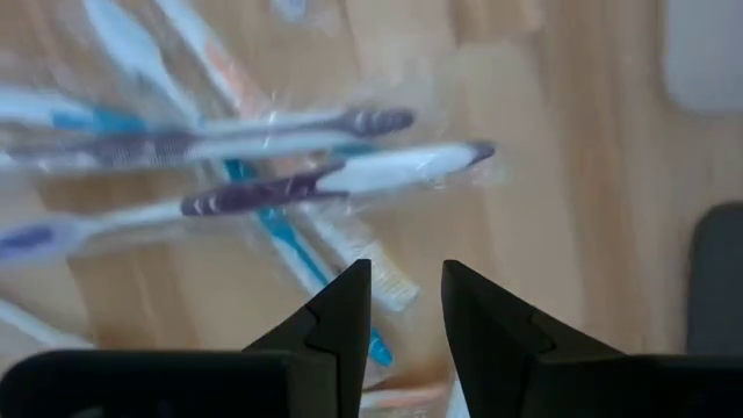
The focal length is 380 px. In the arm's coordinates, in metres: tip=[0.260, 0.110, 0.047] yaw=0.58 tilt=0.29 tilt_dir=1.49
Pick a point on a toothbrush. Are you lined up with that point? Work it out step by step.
Toothbrush: pixel (383, 172)
Where the gripper would land: (371, 234)
Error right in the image: about 0.001 m
Error up in the image: about 0.029 m
Image right, in the arm's axes = (cos(yaw), sin(yaw)) = (cos(0.58), sin(0.58)) = (0.836, 0.548)
Image up, in the arm's axes = (-sin(yaw), cos(yaw)) = (-0.548, 0.836)
Move = error right * image right + error up * image up = 0.001 * (0.836, 0.548) + 0.029 * (-0.548, 0.836) = (-0.015, 0.025) m
Target = tip + move = (0.260, 0.110) + (-0.015, 0.025) = (0.245, 0.135) m
Length of the move = sqrt((-0.015)^2 + 0.025^2) = 0.029 m
Lined up (within 0.02 m)? 0.029 >= 0.02, so no
